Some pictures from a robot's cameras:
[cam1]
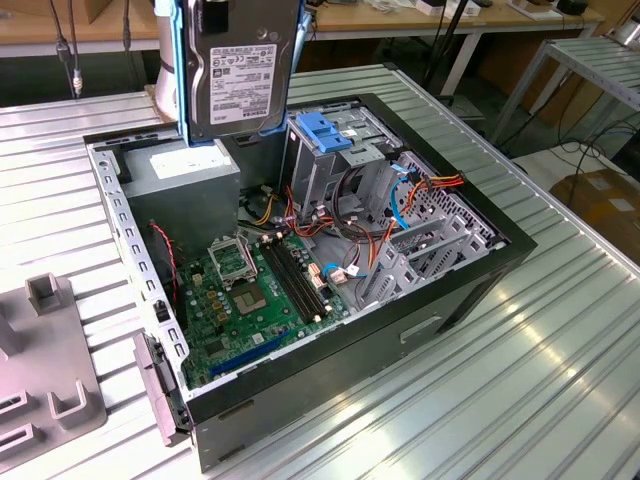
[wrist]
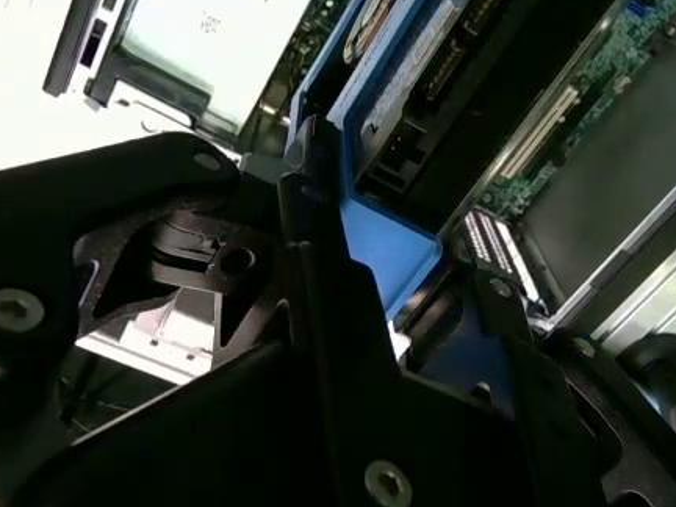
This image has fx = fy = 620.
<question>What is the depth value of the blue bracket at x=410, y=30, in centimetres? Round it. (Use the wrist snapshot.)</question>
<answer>14</answer>
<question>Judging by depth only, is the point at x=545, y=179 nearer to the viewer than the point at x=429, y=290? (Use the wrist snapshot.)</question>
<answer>No</answer>
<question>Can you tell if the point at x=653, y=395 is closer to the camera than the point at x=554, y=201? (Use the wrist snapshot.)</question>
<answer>No</answer>
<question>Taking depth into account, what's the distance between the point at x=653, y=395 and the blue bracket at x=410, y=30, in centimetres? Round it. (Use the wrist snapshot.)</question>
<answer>61</answer>
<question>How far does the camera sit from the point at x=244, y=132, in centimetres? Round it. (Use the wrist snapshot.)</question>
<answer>35</answer>
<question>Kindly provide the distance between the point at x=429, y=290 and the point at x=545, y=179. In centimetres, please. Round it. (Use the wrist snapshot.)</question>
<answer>42</answer>
